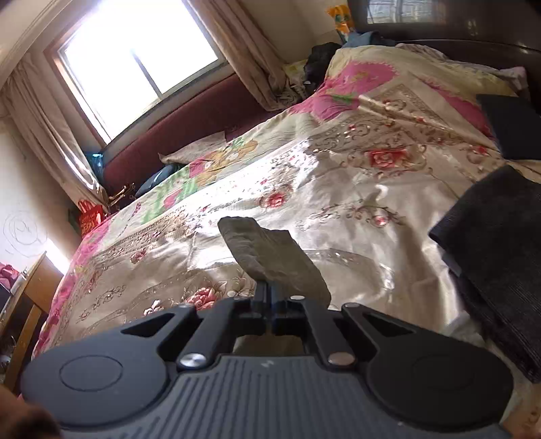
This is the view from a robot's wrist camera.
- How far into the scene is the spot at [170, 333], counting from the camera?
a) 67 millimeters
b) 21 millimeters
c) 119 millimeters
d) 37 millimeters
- a) 67 millimeters
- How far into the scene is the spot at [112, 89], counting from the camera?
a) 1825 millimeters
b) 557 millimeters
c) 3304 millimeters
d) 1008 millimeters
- a) 1825 millimeters
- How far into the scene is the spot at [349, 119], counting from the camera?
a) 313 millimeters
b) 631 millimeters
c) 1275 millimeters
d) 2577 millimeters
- b) 631 millimeters
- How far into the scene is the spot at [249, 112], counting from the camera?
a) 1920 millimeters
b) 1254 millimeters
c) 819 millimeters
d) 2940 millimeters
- a) 1920 millimeters
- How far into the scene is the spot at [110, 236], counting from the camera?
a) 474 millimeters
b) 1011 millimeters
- b) 1011 millimeters
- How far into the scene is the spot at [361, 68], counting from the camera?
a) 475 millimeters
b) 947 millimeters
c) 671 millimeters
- c) 671 millimeters
